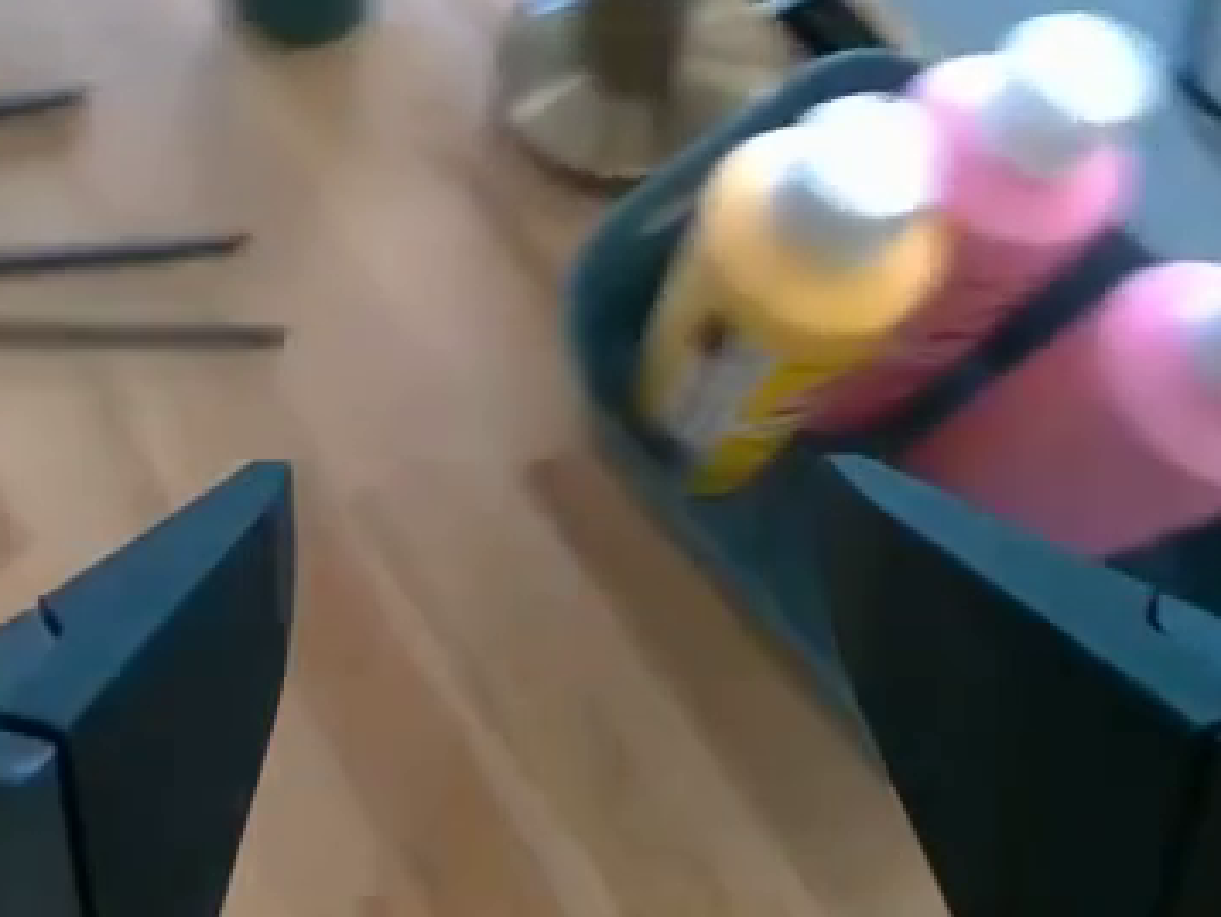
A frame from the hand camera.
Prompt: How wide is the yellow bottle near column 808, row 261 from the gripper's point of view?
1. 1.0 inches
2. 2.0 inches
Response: 2. 2.0 inches

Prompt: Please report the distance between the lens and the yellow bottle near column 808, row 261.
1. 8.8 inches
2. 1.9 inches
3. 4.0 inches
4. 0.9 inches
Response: 1. 8.8 inches

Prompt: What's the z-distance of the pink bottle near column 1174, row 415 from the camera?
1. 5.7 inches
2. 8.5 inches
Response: 2. 8.5 inches

